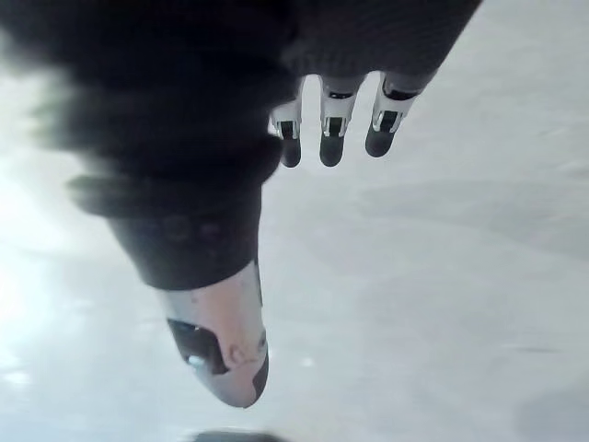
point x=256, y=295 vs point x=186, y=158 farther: Point x=256, y=295.
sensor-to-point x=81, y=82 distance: 4.1 cm.
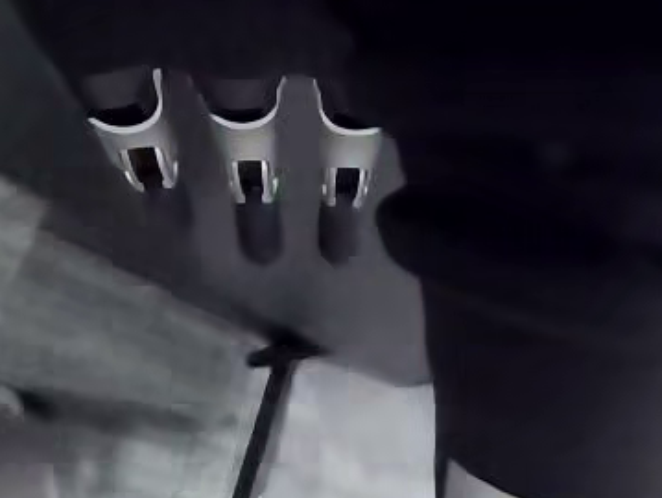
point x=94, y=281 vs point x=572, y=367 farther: Point x=94, y=281.
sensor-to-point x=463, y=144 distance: 6.3 cm.
